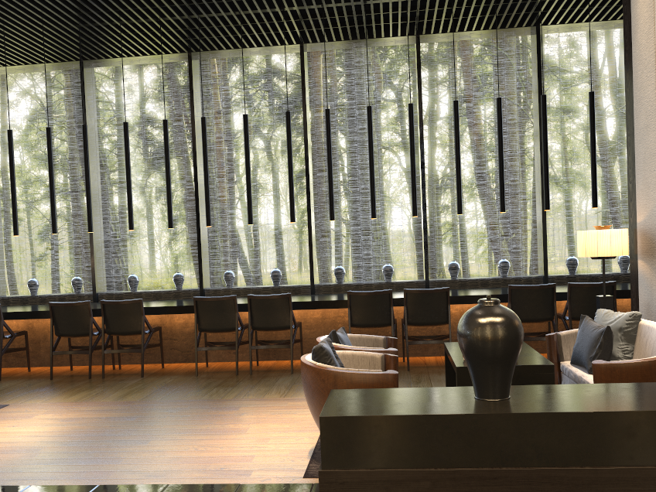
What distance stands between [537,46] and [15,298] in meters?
7.73

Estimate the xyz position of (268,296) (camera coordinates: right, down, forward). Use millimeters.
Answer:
(-615, 522, 7001)

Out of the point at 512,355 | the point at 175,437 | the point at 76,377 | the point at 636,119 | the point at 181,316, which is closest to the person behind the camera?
the point at 512,355

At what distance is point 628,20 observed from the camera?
5478 millimetres

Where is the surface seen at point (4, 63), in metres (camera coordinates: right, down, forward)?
(-4.40, -2.47, 9.38)

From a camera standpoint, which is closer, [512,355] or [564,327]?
[512,355]

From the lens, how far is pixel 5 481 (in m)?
3.91

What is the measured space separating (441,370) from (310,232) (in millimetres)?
2973

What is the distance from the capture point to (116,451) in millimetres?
4432

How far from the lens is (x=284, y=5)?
27.0ft

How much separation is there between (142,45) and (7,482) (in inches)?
252

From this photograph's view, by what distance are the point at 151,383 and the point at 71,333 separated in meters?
1.21

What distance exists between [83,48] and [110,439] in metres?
5.86

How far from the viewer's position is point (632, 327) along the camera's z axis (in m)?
4.65

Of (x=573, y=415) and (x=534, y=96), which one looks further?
(x=534, y=96)

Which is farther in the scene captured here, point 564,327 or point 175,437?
point 564,327

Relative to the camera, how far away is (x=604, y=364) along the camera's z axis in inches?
153

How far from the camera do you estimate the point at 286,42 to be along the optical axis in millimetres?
8923

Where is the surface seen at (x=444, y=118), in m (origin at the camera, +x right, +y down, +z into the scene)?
(1.50, -1.63, 8.91)

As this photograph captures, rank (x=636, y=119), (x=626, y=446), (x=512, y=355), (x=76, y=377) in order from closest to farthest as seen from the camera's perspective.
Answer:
(x=626, y=446), (x=512, y=355), (x=636, y=119), (x=76, y=377)

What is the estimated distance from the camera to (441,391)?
3431 mm

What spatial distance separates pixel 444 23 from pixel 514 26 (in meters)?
0.86

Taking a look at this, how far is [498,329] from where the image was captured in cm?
311
